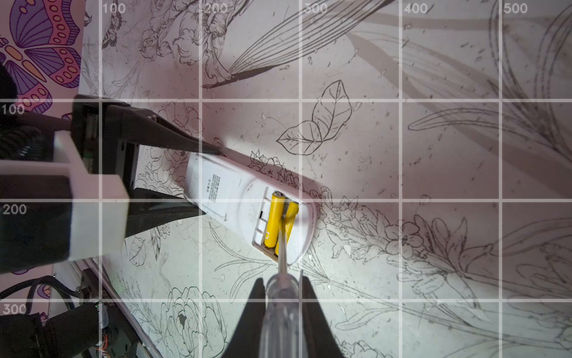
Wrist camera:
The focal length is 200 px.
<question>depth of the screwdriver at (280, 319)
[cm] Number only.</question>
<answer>6.8</answer>
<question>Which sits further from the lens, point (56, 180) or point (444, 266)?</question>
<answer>point (444, 266)</answer>
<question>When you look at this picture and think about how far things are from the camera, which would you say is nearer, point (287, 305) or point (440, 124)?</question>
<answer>point (287, 305)</answer>
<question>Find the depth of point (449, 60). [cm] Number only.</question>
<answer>11.6</answer>
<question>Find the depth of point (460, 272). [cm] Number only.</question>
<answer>11.4</answer>
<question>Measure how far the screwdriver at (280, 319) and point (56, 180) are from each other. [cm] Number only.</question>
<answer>11.2</answer>
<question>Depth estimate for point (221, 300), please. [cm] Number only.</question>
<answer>21.2</answer>
